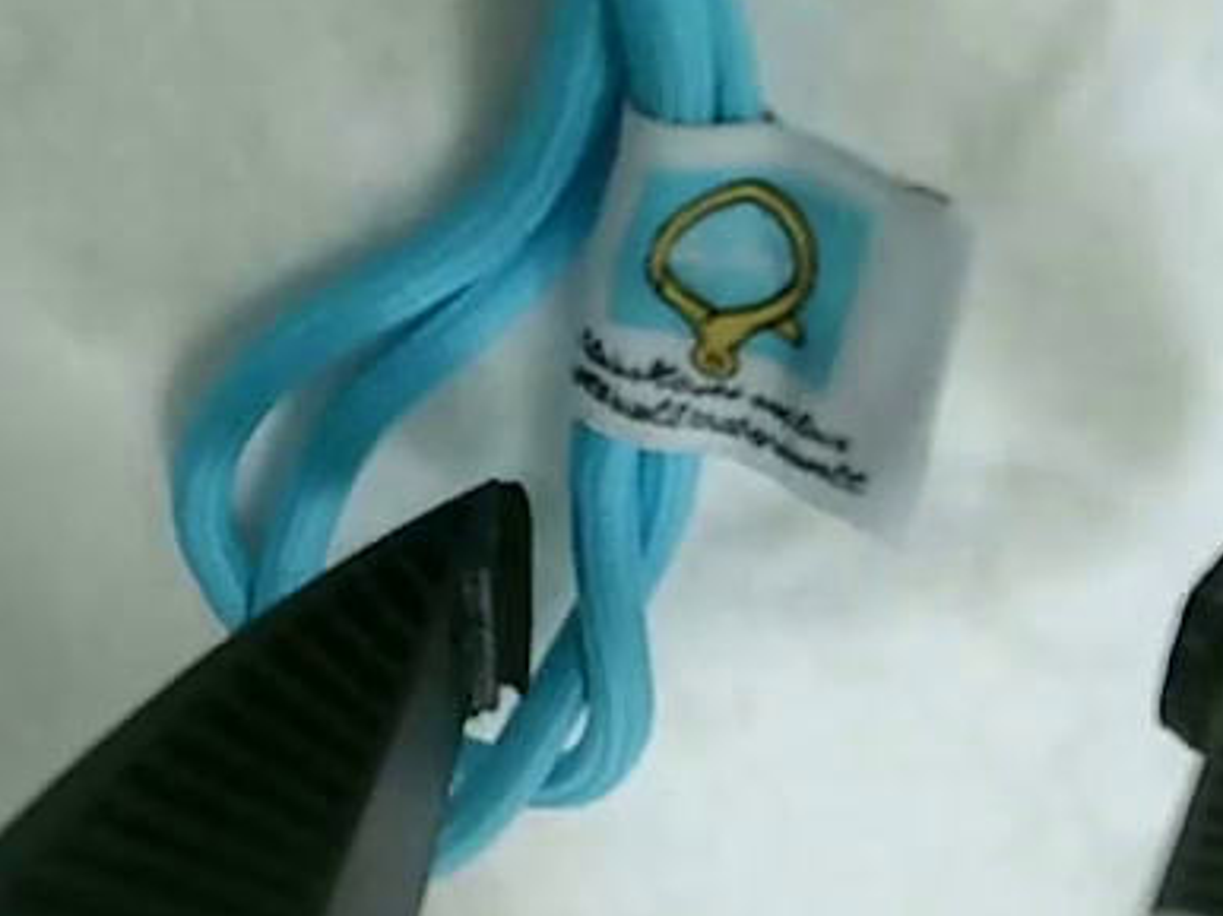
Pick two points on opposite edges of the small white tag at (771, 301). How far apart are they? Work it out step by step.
True size ≈ 3.2 cm
Endpoints: (731, 454), (815, 142)
Apparent size = √((815 − 731)² + (454 − 142)²) = 323 px
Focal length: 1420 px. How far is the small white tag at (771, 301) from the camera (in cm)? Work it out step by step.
Distance from the camera = focal length × true size / apparent size = 1420 × 3.2 / 323 = 14.1 cm
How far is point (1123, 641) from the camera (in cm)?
16.8
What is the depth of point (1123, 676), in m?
0.170
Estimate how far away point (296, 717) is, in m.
0.103
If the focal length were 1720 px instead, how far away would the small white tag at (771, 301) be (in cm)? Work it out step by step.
Distance from the camera = focal length × true size / apparent size = 1720 × 3.2 / 323 = 17.0 cm
